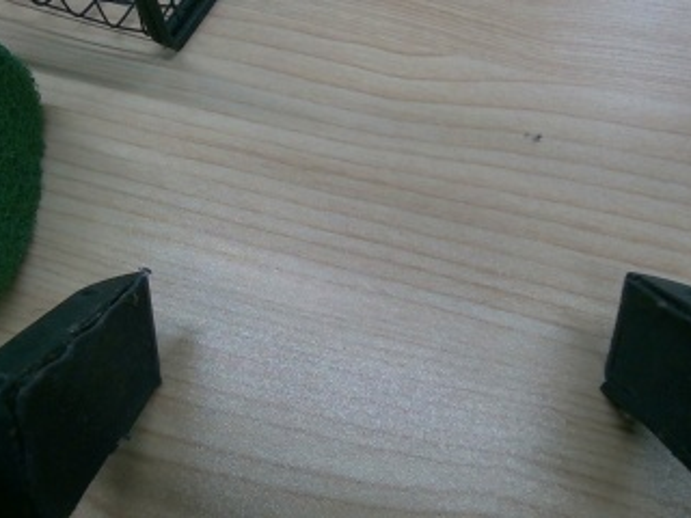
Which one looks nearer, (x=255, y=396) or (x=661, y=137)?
(x=255, y=396)

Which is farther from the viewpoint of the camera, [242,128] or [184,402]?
[242,128]

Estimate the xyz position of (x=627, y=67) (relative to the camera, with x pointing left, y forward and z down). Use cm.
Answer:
(-8.2, 13.6, -5.6)

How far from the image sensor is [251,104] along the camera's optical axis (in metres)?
0.129

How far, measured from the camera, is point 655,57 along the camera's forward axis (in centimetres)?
13.8

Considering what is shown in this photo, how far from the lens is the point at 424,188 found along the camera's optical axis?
117 millimetres

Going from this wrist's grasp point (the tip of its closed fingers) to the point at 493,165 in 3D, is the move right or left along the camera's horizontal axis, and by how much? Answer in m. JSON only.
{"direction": "right", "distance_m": 0.030}

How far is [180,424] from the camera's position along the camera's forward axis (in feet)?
0.301

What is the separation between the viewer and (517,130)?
0.412 feet

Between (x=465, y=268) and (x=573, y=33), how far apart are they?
9.0cm

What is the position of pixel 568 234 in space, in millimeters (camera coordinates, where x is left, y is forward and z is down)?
(-53, 111, -6)

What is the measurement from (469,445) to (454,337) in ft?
0.070

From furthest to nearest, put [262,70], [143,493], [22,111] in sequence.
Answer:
[262,70] > [22,111] > [143,493]

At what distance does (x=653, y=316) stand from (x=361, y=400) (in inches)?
2.08

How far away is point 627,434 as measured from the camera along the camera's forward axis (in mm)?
91

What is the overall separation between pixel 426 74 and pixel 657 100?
0.212ft

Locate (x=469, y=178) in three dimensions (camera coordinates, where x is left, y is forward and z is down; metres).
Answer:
(-0.031, 0.118, -0.020)

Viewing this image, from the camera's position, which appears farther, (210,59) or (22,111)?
(210,59)

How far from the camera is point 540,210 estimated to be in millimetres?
114

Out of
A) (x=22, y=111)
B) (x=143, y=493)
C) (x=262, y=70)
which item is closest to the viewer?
(x=143, y=493)

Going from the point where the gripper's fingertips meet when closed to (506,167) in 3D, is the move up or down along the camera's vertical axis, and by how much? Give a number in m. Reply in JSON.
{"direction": "up", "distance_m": 0.030}

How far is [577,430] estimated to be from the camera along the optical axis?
91 millimetres

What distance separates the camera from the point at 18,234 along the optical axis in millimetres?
105

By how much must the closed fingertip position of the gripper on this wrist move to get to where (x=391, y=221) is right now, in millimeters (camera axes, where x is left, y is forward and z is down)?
(-3, 0, -15)

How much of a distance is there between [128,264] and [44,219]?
1.03 inches

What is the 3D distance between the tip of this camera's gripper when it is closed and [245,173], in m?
0.044

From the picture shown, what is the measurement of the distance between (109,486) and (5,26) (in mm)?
143
